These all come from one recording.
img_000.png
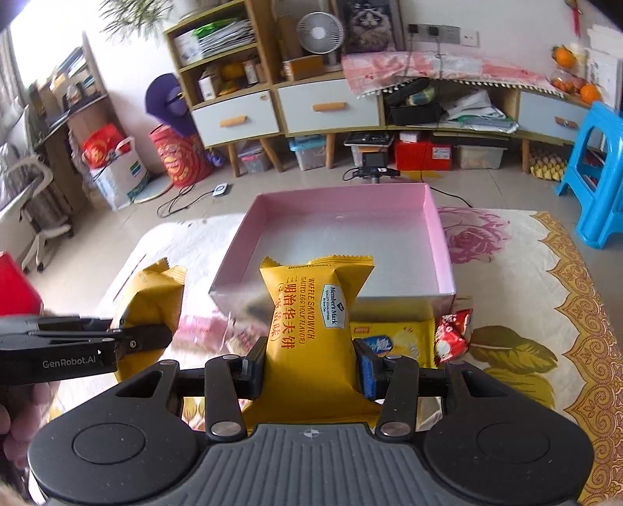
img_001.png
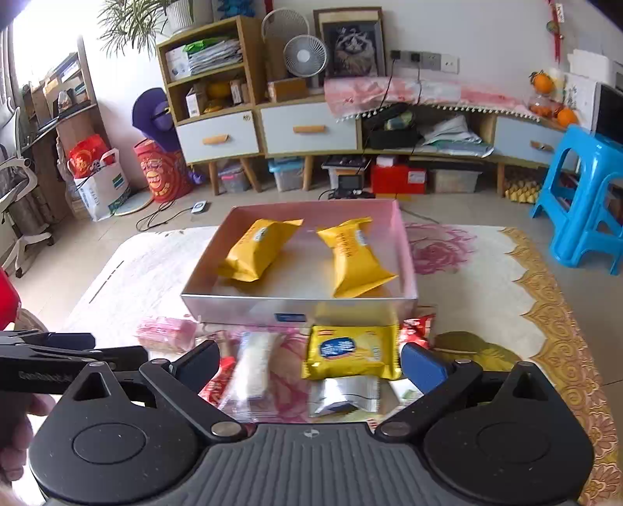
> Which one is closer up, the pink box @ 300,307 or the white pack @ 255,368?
The white pack.
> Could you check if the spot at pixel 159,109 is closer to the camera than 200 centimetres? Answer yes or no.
Yes.
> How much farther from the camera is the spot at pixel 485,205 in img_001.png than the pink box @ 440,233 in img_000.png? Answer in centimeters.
74.4 centimetres.
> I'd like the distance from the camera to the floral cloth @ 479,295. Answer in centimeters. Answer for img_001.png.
~31.1 centimetres.
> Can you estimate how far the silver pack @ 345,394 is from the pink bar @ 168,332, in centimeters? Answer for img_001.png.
~20.6 centimetres.
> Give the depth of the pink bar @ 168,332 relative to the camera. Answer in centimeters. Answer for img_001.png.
~29.5 centimetres.
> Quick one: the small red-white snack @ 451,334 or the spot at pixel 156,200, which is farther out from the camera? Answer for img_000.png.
The spot at pixel 156,200.
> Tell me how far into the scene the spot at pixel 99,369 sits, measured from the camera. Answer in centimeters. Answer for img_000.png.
~11.1 centimetres.
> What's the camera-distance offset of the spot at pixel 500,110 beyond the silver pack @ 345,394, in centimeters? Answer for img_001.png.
~56.9 centimetres.
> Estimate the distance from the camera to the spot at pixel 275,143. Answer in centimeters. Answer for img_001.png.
~107.7 centimetres.
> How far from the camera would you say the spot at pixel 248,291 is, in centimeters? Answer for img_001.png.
~36.0 centimetres.
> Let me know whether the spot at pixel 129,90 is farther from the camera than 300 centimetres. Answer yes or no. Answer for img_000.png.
No.
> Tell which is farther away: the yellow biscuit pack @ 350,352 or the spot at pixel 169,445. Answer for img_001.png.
The yellow biscuit pack @ 350,352.
